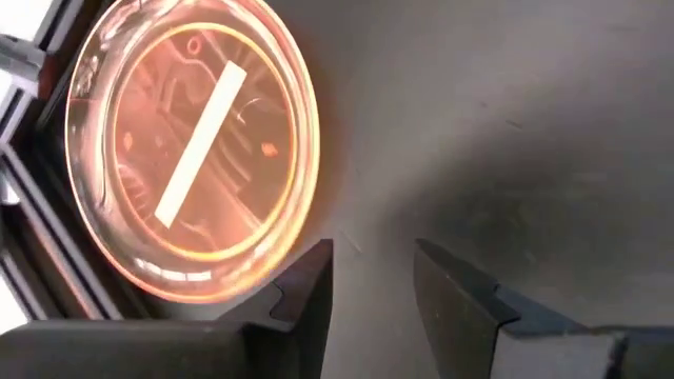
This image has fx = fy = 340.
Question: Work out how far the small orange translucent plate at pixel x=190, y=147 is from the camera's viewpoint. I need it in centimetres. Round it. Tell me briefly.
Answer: Maybe 18 cm.

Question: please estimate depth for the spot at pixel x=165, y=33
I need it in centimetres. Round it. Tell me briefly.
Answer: 18 cm, roughly.

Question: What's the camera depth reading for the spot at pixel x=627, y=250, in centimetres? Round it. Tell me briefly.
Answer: Around 12 cm.

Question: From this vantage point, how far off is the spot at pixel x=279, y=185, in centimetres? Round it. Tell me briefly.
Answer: It's 16 cm away.

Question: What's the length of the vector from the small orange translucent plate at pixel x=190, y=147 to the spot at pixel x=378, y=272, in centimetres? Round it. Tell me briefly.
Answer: Approximately 12 cm.

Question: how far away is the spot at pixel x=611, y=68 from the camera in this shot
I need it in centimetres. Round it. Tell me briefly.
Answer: Looks like 12 cm.

